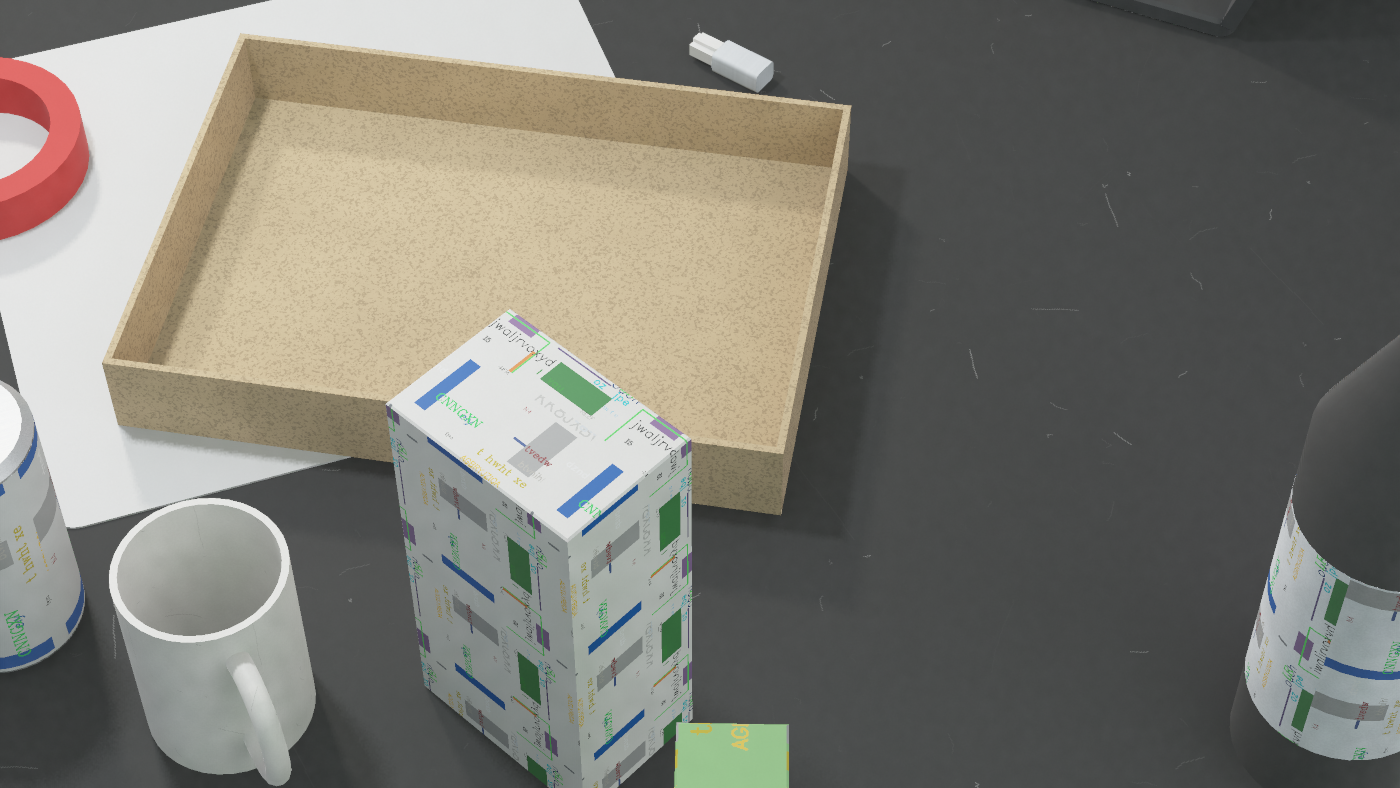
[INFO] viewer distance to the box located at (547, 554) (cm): 94
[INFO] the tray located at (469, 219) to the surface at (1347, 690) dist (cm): 49
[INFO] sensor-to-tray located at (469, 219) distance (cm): 127
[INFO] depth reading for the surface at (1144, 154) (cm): 130
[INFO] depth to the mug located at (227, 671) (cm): 102
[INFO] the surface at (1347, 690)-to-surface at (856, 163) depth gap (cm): 30
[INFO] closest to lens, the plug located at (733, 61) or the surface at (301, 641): surface at (301, 641)
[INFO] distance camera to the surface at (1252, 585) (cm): 114
